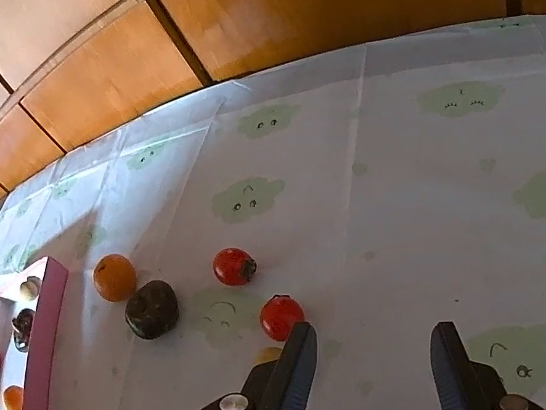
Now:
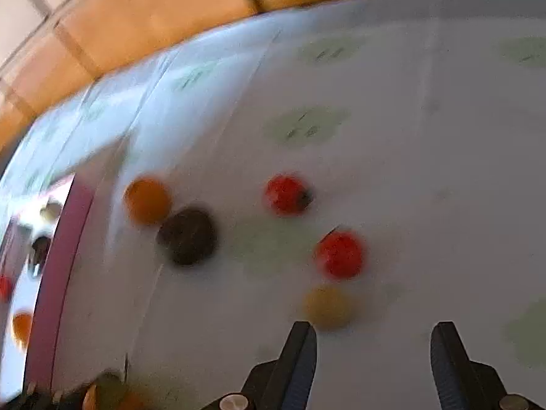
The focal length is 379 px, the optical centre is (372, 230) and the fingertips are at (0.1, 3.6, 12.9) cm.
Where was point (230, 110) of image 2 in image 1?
[181, 186]
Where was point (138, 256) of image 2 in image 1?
[111, 330]
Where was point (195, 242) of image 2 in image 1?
[160, 315]
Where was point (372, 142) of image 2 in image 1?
[307, 210]
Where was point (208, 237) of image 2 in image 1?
[171, 309]
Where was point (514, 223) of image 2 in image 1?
[439, 273]
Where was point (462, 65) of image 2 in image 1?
[386, 123]
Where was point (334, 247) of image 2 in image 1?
[278, 312]
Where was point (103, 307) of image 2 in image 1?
[86, 379]
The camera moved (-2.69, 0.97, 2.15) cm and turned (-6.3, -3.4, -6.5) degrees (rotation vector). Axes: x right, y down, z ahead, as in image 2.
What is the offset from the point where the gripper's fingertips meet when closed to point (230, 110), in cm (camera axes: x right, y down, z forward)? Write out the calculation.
Same point in image 1: (181, 186)
Lens distortion: too large to triangulate
Depth by eye: about 30.5 cm
Right of the camera: about -12.6 cm
Down from the camera: about -10.6 cm
Offset = (right, down, depth) - fingertips = (-12.6, -10.6, 30.5) - (0.1, 3.6, 12.9) = (-12.7, -14.2, 17.6) cm
Between the fingers? no
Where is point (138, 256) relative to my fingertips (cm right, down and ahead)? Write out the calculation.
Same point in image 1: (111, 330)
Lens distortion: too large to triangulate
Depth by eye: about 25.1 cm
Right of the camera: about -18.0 cm
Down from the camera: about 2.0 cm
Offset = (right, down, depth) - fingertips = (-18.0, 2.0, 25.1) - (0.1, 3.6, 12.9) = (-18.1, -1.6, 12.2) cm
Between the fingers? no
